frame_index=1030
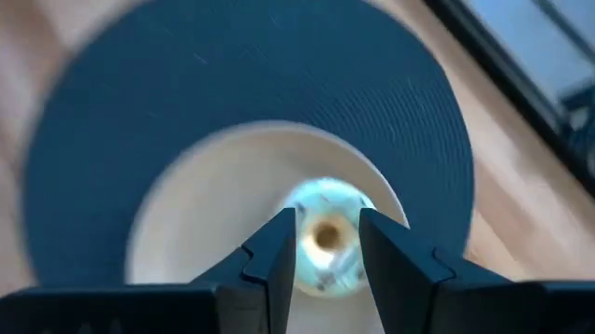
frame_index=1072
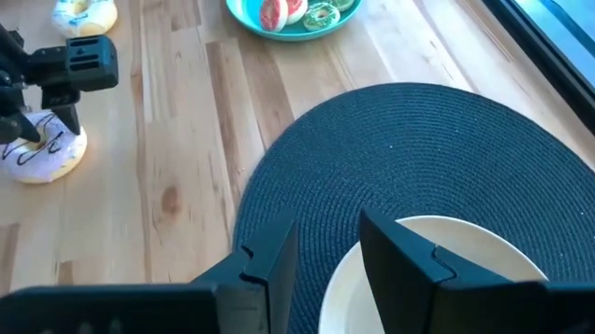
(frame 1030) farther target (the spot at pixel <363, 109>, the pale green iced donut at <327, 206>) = the spot at pixel <363, 109>
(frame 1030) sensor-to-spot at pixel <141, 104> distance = 264 millimeters
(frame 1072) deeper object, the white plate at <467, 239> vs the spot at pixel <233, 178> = the spot at pixel <233, 178>
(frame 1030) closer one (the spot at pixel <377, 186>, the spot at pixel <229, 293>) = the spot at pixel <229, 293>
